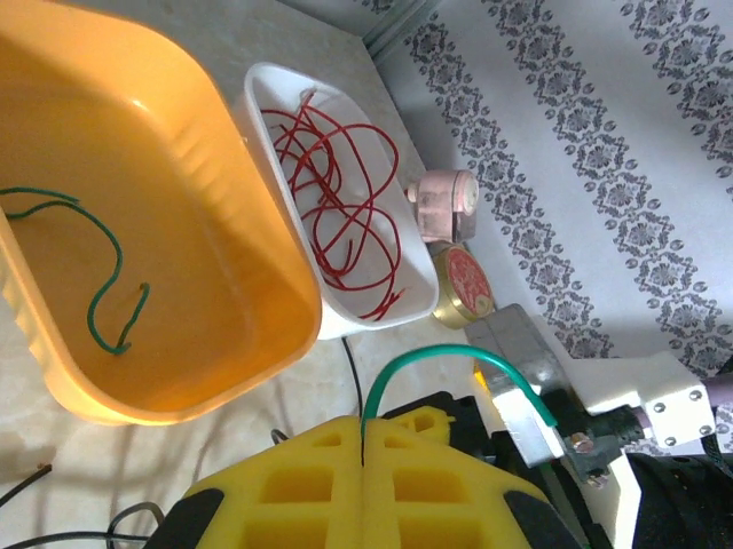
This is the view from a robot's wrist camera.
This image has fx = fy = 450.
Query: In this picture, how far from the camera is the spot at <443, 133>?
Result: Approximately 73.9 cm
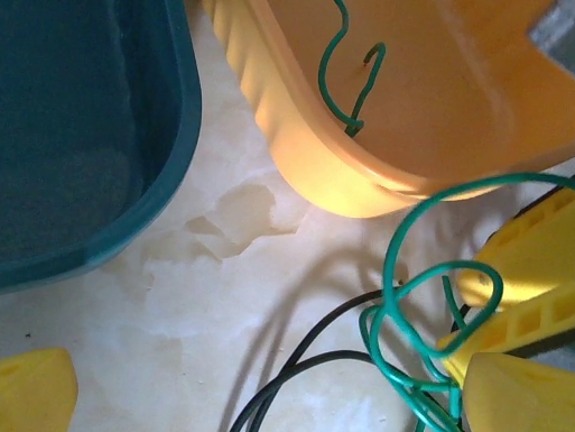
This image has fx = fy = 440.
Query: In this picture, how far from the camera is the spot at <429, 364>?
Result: Approximately 18.6 cm
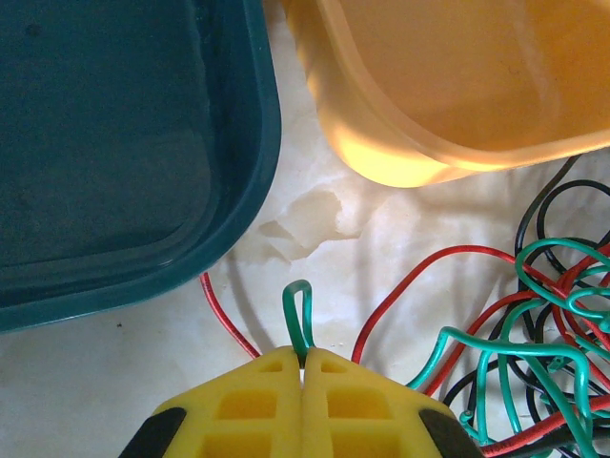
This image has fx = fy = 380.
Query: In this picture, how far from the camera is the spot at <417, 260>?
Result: Approximately 17.8 cm
